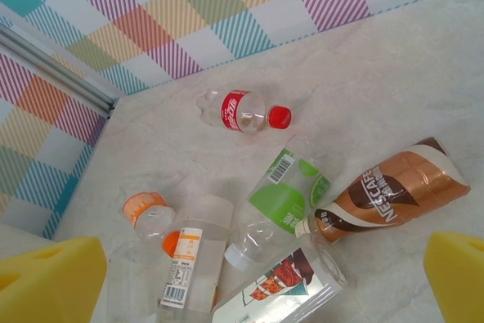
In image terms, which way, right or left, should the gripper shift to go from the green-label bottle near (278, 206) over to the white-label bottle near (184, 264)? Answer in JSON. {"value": "left"}
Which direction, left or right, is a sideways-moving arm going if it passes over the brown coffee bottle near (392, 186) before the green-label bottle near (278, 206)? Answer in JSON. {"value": "left"}
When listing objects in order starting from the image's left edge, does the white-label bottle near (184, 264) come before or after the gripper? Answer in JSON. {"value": "before"}
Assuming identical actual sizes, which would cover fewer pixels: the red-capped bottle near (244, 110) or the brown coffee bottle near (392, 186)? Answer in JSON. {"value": "the red-capped bottle"}
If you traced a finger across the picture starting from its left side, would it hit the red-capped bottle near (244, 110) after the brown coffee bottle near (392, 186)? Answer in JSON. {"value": "no"}
